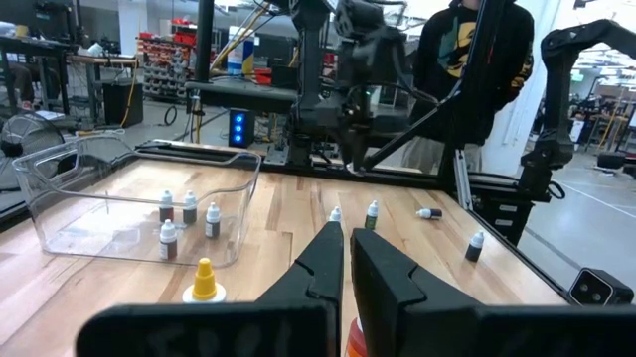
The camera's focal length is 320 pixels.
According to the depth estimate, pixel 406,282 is 66 millimeters from the camera.
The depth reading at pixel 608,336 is 36 millimeters.
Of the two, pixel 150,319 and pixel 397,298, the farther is pixel 397,298.
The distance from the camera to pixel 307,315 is 35 millimeters.
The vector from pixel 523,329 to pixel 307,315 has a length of 24 millimeters.
